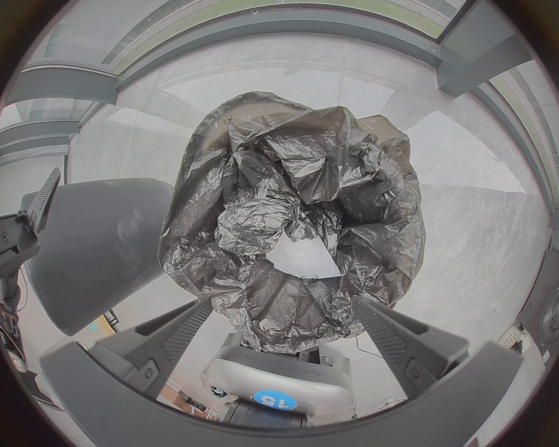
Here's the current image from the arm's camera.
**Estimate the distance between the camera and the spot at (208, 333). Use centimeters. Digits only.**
58.1

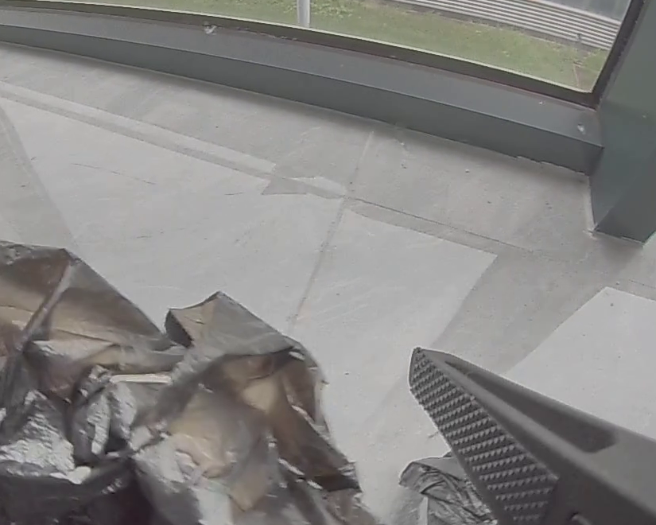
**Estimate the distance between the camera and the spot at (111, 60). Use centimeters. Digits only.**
52.2

